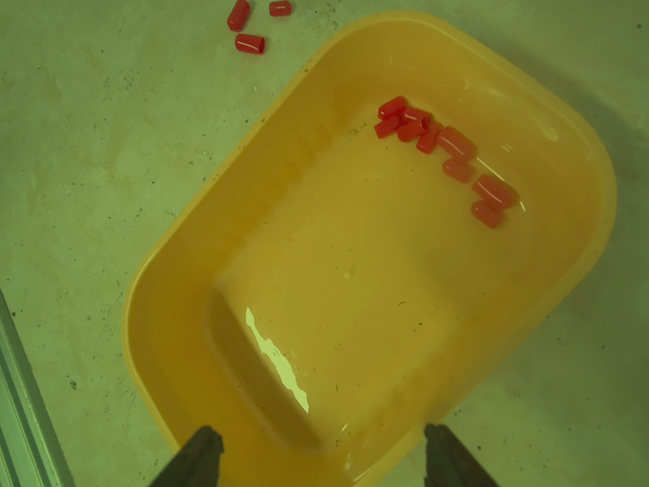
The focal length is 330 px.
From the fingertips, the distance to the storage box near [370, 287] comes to 5.1 in.
